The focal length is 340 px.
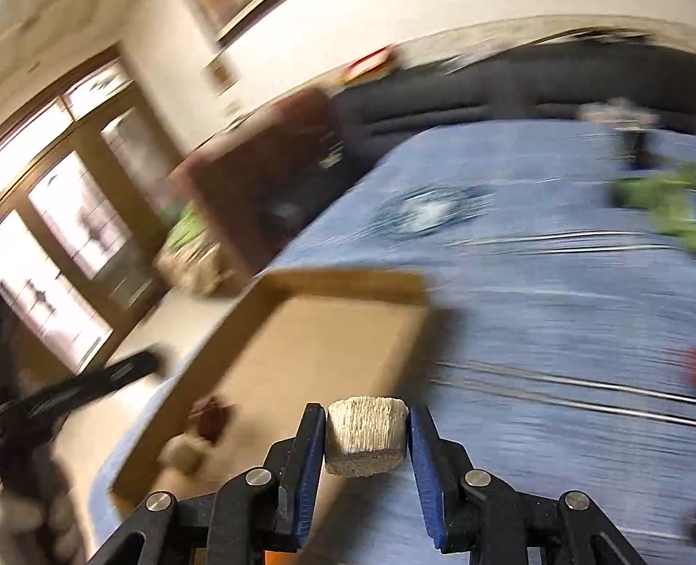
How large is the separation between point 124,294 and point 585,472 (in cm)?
350.1

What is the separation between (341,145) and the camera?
164.2 centimetres

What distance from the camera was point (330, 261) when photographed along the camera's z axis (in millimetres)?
404

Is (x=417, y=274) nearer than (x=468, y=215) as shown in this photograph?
Yes

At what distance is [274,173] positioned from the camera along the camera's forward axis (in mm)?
1582

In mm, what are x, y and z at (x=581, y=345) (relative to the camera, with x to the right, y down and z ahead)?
(162, 39, 188)

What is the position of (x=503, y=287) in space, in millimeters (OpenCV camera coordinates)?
(129, 2, 259)

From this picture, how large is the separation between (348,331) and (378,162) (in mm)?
1372

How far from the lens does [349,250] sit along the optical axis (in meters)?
0.406

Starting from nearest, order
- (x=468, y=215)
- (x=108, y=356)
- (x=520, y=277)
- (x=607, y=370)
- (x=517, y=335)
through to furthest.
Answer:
(x=607, y=370) < (x=517, y=335) < (x=520, y=277) < (x=468, y=215) < (x=108, y=356)

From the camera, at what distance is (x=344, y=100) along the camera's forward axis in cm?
153.8

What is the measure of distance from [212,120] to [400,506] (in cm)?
320.6

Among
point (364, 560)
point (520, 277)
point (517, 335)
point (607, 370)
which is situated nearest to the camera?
point (364, 560)

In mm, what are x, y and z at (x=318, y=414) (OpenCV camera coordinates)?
(-10, 44, 107)

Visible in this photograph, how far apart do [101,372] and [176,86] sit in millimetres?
3401

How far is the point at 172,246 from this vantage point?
2.350 meters

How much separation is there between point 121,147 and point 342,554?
3629 millimetres

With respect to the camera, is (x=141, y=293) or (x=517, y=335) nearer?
(x=517, y=335)

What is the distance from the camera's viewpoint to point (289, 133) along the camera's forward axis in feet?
5.191

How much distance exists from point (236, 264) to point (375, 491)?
5.287 ft

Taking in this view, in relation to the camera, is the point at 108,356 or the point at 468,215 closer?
the point at 468,215

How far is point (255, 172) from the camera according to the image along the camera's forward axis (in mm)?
1515

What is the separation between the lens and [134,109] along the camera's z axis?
257.2cm
